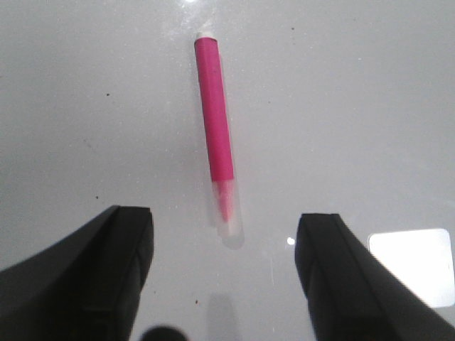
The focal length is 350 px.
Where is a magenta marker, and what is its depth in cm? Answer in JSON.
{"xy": [206, 44], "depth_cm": 22.8}
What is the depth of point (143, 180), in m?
0.24
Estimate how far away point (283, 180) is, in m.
0.23
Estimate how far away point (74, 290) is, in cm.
7.6
